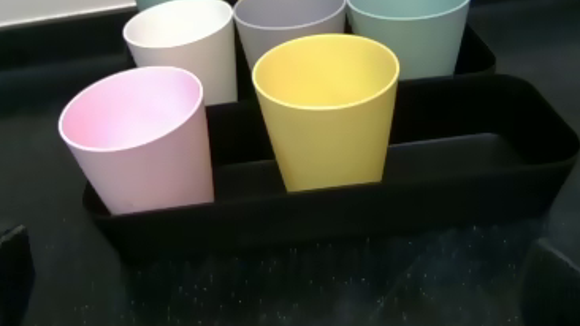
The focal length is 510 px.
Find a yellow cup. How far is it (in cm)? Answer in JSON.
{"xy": [325, 76], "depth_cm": 32.2}
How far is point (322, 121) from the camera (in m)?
0.264
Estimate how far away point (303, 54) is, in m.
0.318
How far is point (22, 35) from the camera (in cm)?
55.2
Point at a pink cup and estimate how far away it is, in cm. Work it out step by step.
Position in the image: (130, 121)
Endpoints: (125, 71), (143, 209)
Span in the image = √((143 - 125)² + (209 - 71)²) = 139 px
Real span ≈ 8.3 cm
Distance = focal length · real span / span in the image = 510 · 8.3 / 139 = 30.5 cm
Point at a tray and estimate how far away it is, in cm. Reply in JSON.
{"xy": [484, 143], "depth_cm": 34.7}
